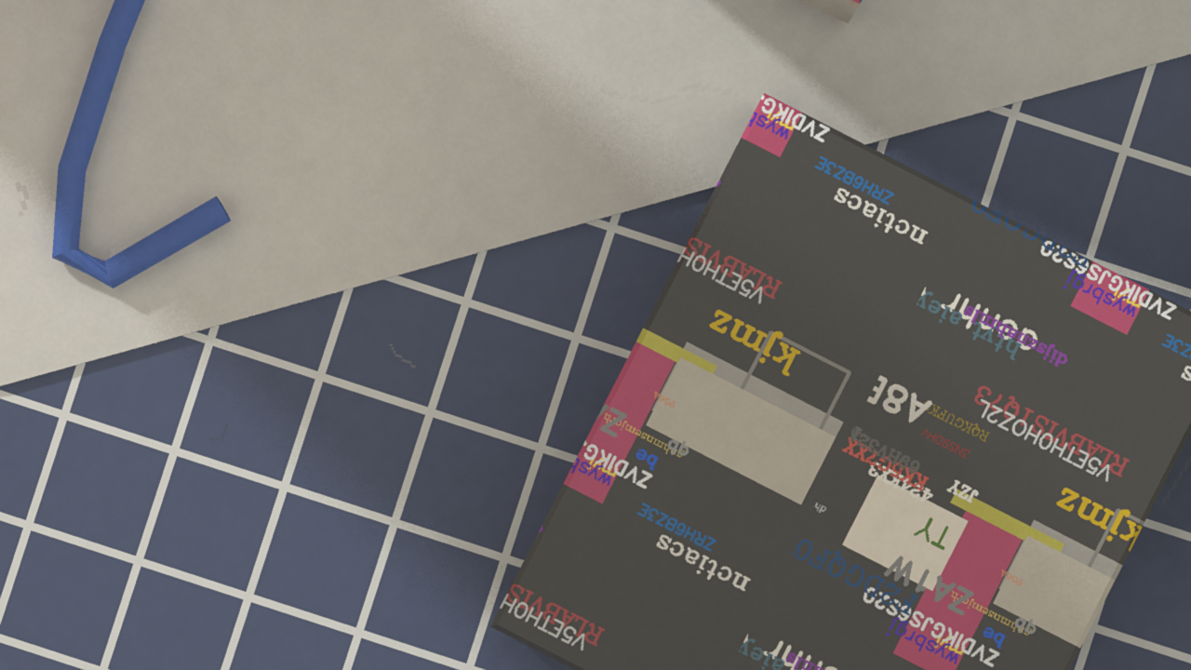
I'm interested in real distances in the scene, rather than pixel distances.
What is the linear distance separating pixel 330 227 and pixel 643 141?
0.050 metres

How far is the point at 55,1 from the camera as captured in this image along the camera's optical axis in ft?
2.217

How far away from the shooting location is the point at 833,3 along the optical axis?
25.86 inches

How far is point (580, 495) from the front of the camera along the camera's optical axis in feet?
2.121

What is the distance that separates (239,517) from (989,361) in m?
0.120

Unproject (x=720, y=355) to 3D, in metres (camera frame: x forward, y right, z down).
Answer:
(0.647, 0.019, 0.003)

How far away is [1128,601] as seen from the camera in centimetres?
67.5

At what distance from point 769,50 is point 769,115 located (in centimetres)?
3.0

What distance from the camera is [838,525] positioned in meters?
0.646

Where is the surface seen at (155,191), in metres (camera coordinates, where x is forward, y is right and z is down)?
(0.675, -0.068, -0.022)

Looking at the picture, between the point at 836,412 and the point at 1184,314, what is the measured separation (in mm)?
54

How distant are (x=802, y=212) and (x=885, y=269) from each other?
0.59 inches

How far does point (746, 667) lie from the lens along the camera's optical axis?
2.120ft

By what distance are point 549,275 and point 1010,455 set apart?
0.080m

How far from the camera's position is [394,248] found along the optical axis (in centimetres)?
67.5

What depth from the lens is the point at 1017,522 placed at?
64.6cm

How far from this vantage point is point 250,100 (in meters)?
0.675

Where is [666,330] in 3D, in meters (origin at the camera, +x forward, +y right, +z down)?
(0.647, 0.011, -0.001)
